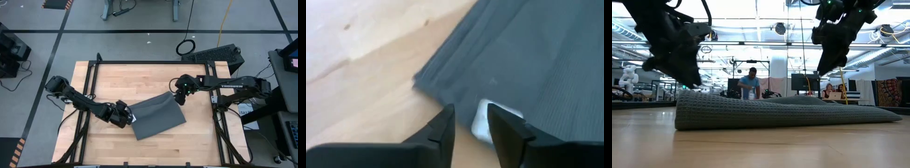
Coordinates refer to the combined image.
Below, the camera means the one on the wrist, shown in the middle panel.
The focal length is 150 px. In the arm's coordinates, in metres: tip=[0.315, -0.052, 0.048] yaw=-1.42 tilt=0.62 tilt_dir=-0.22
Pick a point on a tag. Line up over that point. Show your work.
Tag: at (482, 122)
Where the gripper would land: (452, 114)
Gap right in the picture ≈ 0.029 m
Gap up in the picture ≈ -0.008 m
Picture right, in the arm's axes = (cos(yaw), sin(yaw)) = (cos(-1.42), sin(-1.42)) = (0.150, -0.989)
Picture up, in the arm's axes = (-sin(yaw), cos(yaw)) = (0.989, 0.150)
Move = gap right * picture right + gap up * picture up = 0.029 * (0.150, -0.989) + (-0.008) * (0.989, 0.150) = (-0.004, -0.030) m
Goal = tip + move = (0.315, -0.052) + (-0.004, -0.030) = (0.311, -0.082) m
Length of the move = sqrt((-0.004)^2 + (-0.030)^2) = 0.030 m
Already lined up (within 0.02 m)? 0.030 >= 0.02, so no
